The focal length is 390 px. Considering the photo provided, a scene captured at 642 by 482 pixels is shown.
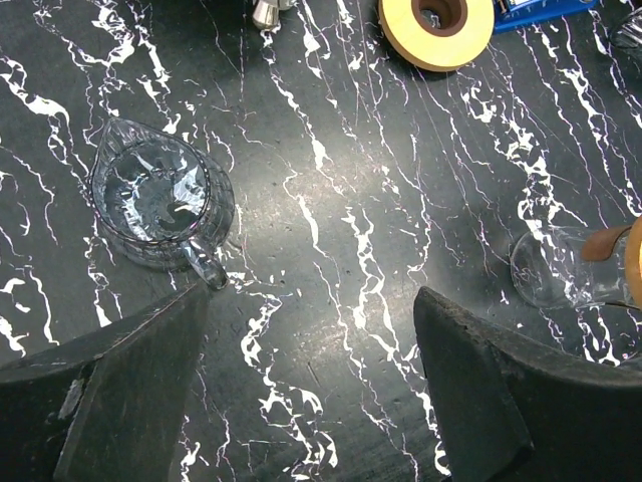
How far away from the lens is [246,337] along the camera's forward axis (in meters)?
0.356

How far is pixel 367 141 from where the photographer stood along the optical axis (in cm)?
39.0

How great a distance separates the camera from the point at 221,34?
0.366m

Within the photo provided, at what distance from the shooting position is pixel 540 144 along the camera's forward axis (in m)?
0.431

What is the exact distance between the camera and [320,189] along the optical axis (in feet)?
1.238

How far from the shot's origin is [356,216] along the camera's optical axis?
1.258ft

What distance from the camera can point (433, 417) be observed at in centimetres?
38.9

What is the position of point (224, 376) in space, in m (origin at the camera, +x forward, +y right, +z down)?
(0.350, -0.080, 0.118)

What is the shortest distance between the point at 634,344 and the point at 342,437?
0.353m

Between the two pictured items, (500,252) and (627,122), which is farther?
(627,122)

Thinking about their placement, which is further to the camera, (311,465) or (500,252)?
(500,252)

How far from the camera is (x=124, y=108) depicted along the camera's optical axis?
0.345 m

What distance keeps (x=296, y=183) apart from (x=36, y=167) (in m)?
0.222

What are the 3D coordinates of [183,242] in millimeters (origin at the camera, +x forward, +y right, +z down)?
(271, -90, -1)

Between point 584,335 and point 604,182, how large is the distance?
0.580 ft

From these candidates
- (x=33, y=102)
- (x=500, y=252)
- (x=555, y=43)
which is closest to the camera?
(x=33, y=102)

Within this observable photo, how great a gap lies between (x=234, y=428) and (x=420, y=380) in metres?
0.184

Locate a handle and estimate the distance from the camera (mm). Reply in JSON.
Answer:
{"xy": [207, 264], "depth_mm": 288}
